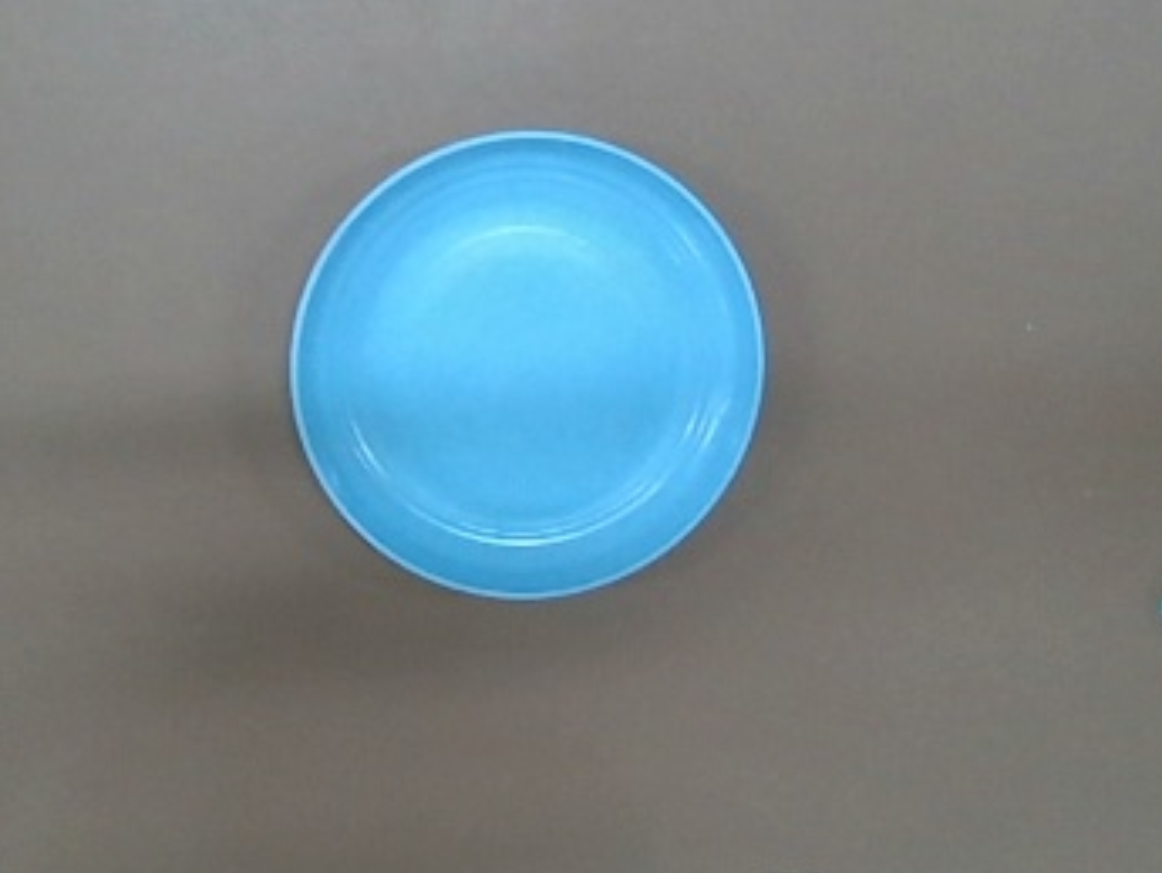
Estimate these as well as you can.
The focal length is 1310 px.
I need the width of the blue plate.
Just about 198 millimeters.
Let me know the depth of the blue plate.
Somewhere near 562 millimeters.
